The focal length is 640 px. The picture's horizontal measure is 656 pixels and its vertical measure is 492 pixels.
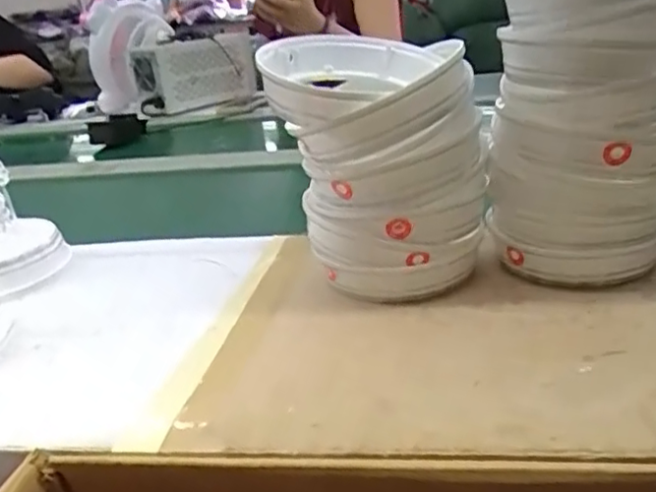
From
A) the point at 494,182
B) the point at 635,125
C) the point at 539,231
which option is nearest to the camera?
the point at 635,125

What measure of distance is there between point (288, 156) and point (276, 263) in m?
0.378

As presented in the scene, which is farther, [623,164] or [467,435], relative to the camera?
[623,164]

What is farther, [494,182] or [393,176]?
[494,182]

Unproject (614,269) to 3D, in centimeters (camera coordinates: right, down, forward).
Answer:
(23.1, 1.9, 50.3)

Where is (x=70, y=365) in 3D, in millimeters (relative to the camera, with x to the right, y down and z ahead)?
(-218, 101, 553)

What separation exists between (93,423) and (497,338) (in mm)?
337

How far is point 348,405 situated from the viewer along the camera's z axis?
0.423m

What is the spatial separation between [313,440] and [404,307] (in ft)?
0.547

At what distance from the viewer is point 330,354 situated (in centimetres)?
48.4

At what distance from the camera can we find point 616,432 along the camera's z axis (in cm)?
35.1

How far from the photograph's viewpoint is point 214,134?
1454 millimetres

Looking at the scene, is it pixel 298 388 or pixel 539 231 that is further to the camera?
pixel 539 231

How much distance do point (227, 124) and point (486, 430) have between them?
118.2 centimetres

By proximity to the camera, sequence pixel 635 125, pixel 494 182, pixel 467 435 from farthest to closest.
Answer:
pixel 494 182 → pixel 635 125 → pixel 467 435

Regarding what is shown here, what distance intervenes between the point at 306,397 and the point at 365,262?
0.429 feet

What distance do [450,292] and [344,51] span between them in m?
0.240

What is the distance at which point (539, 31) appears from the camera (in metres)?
0.449

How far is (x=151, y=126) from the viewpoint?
4.850ft

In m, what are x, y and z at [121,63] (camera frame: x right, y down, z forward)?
(-0.516, -0.457, 1.627)

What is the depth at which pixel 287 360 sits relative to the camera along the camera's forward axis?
485mm

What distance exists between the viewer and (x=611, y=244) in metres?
0.495

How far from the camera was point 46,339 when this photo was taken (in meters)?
0.559
